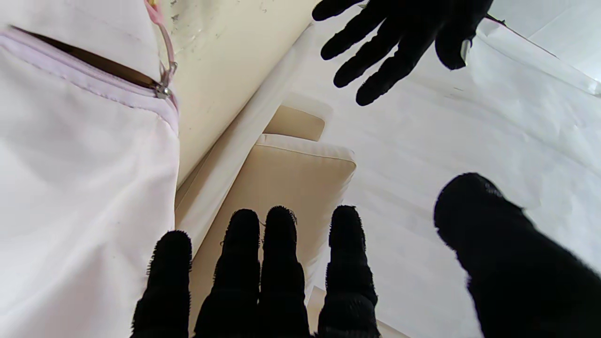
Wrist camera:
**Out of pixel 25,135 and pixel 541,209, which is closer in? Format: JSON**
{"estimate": "pixel 25,135"}

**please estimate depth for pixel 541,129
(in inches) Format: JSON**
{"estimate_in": 25.9}

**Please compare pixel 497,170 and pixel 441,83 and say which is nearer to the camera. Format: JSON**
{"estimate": "pixel 497,170"}

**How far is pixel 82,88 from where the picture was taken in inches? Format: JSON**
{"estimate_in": 6.3}

